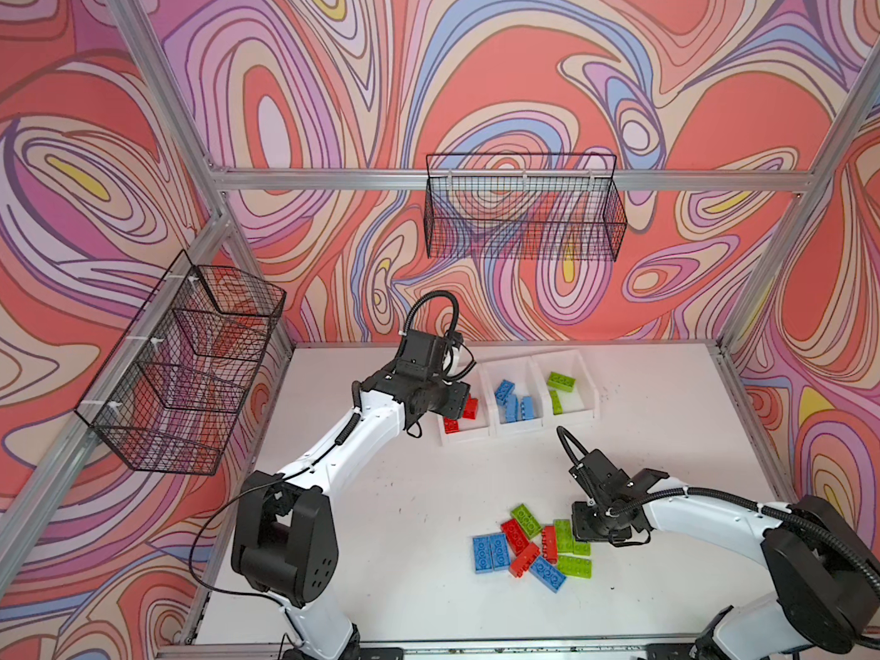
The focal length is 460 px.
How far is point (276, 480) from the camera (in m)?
0.473
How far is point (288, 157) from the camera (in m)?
0.905
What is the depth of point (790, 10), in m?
0.748
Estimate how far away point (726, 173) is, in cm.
93.1
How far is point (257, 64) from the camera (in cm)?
78.5
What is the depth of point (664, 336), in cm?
129.0
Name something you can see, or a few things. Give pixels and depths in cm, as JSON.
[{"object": "red lego brick", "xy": [472, 405], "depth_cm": 109.4}, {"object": "green lego brick", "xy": [557, 381], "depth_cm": 113.0}, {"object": "blue lego brick", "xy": [504, 388], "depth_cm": 110.6}, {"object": "red lego brick", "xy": [518, 567], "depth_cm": 83.9}, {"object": "green lego brick", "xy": [570, 567], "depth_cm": 85.1}, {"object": "blue double lego brick", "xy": [492, 552], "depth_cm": 89.1}]
